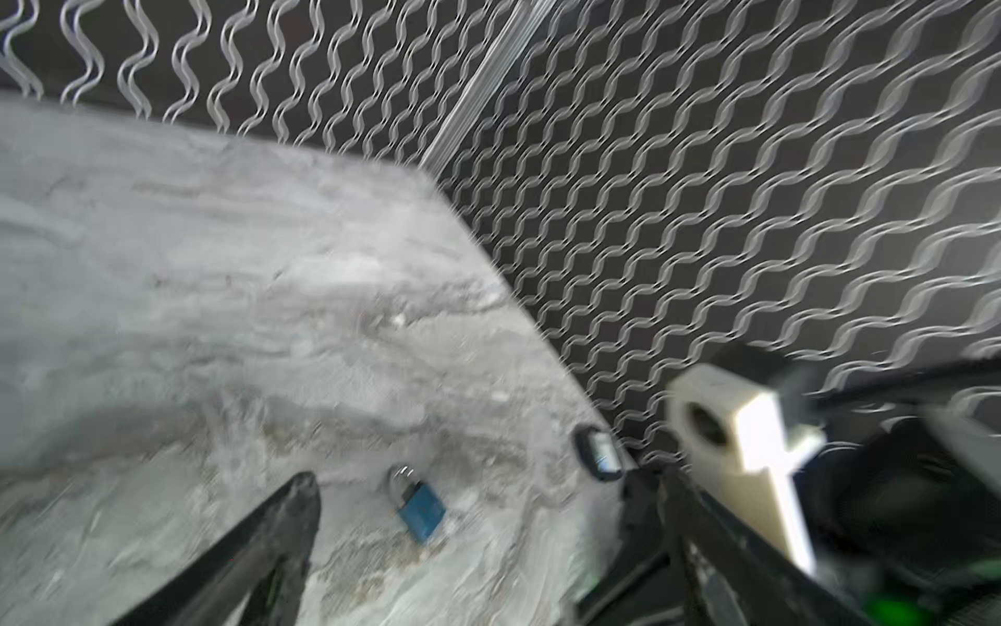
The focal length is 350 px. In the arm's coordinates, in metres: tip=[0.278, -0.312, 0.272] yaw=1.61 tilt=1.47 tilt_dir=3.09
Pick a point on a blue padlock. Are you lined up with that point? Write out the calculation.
Blue padlock: pixel (421, 506)
Where the gripper would land if lowered vertically: below the picture
Gap right in the picture: about 0.106 m
Gap up in the picture: about 0.119 m
Picture right, in the arm's axes = (cos(yaw), sin(yaw)) = (cos(1.61), sin(1.61)) = (-0.039, 0.999)
Picture up, in the arm's axes = (-sin(yaw), cos(yaw)) = (-0.999, -0.039)
Move = gap right * picture right + gap up * picture up = 0.106 * (-0.039, 0.999) + 0.119 * (-0.999, -0.039) = (-0.123, 0.101) m
New position = tip + move = (0.278, -0.312) + (-0.123, 0.101) = (0.155, -0.211) m
Distance to move = sqrt((-0.123)^2 + 0.101^2) = 0.159 m
Lined up (within 0.02 m)? 0.159 >= 0.02, so no
